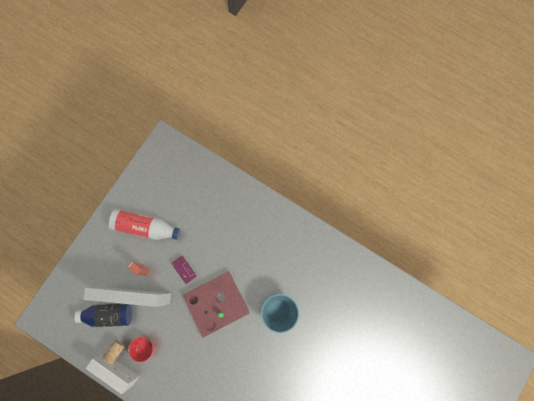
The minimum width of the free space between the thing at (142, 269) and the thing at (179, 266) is 5.8 cm.
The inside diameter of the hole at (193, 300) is 2.2 cm.
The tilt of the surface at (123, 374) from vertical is 0 deg.
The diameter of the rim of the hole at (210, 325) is 2.6 cm.
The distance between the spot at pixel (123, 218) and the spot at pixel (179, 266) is 18.4 cm.
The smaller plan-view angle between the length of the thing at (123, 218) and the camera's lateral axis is 13 deg.
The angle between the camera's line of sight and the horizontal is 80 deg.
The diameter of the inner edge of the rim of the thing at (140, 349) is 5.5 cm.
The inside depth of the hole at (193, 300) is 2.0 cm.
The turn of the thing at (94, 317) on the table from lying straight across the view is 2 deg.
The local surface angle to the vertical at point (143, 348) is 90 deg.
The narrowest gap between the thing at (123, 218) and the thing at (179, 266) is 4.0 cm.
